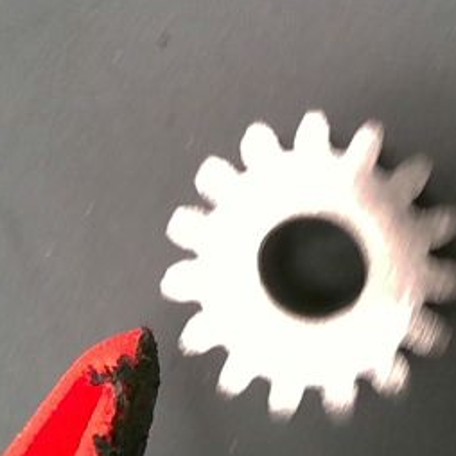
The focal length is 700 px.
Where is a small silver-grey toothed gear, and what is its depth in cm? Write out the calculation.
Pixel: (309, 180)
Edges: (315, 112), (315, 388)
Size in pixels = 388 - 112 = 276 px
Real size ~ 3.8 cm
Distance = focal length * real size / size in pixels = 700 * 3.8 / 276 = 9.6 cm
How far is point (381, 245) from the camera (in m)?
0.094
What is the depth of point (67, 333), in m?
0.122
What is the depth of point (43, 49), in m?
0.123
